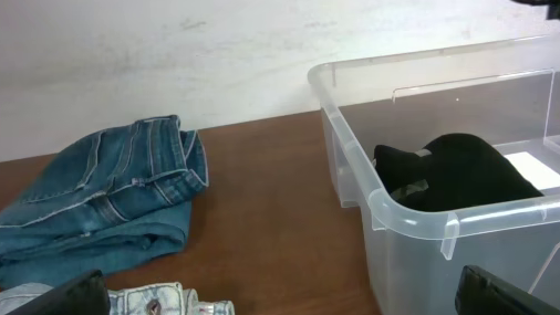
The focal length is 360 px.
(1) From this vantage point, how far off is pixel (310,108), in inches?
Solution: 24.9 inches
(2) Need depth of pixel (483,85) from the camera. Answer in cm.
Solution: 41.2 centimetres
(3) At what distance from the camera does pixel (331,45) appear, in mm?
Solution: 584 millimetres
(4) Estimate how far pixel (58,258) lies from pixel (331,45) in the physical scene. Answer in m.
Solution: 0.472 metres
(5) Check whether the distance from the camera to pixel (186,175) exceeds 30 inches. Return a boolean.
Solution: false
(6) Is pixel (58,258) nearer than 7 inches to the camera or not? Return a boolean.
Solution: false
